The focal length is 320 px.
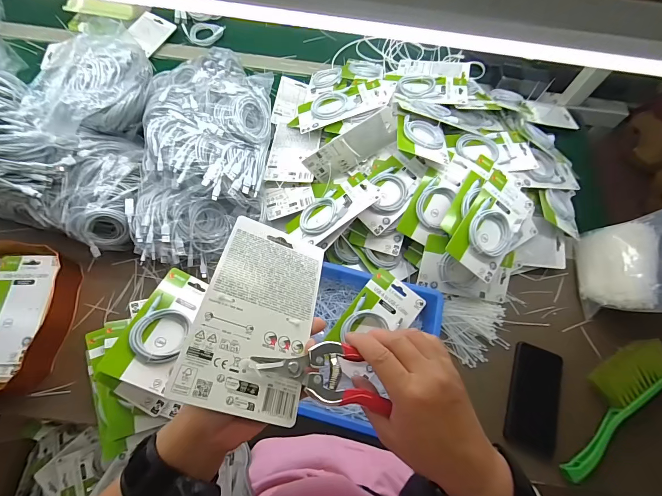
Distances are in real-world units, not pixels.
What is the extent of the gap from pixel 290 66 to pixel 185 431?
0.88 meters

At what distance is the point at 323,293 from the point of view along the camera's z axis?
0.59 meters

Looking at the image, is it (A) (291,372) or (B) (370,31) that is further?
(B) (370,31)

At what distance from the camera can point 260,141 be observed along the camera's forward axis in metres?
0.61

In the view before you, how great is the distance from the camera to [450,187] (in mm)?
587

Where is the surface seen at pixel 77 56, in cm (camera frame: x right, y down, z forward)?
(-41.4, -31.3, 51.5)

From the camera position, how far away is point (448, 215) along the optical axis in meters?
0.57

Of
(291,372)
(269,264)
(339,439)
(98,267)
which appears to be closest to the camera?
(291,372)

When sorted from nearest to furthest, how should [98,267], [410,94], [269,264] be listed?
[269,264], [98,267], [410,94]

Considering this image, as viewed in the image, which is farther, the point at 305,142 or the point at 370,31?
the point at 370,31

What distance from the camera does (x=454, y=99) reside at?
2.187 feet

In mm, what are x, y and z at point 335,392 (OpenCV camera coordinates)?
(4, 117, 254)

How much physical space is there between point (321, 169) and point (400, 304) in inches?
11.82

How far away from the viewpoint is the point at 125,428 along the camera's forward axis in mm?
445

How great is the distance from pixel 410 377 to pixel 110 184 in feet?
1.97

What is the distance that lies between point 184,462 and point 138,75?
24.26 inches

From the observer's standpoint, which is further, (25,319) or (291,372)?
(25,319)

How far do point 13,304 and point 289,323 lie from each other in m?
0.54

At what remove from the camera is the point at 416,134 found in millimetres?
597

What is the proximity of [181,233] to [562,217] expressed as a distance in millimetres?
726

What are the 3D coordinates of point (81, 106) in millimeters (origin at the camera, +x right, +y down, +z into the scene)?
(-408, -231, 516)

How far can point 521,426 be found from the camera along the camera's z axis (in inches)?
20.87

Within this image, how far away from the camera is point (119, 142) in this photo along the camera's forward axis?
0.61 meters
